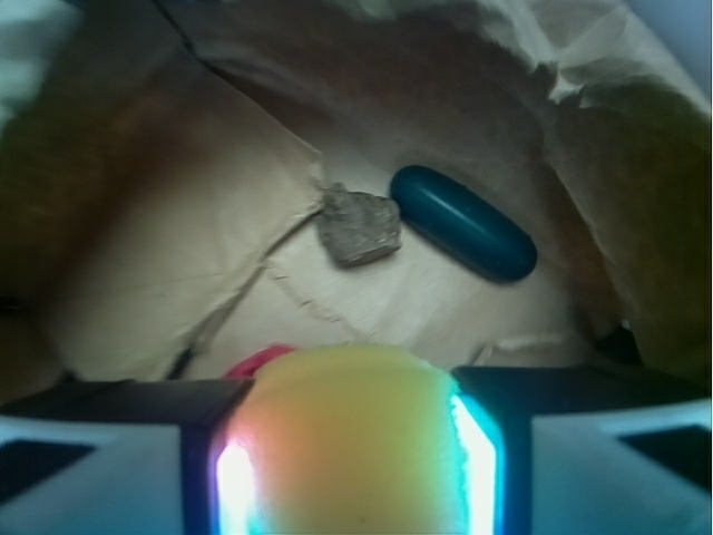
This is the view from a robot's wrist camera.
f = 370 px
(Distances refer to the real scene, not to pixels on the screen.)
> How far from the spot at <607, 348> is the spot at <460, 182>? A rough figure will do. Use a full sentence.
A string stretched from the spot at <460, 182> to the spot at <607, 348> would measure 0.10 meters.
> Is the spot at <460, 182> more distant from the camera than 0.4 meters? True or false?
false
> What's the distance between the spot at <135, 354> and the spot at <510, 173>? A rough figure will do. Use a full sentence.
The distance of the spot at <135, 354> from the spot at <510, 173> is about 0.18 meters.
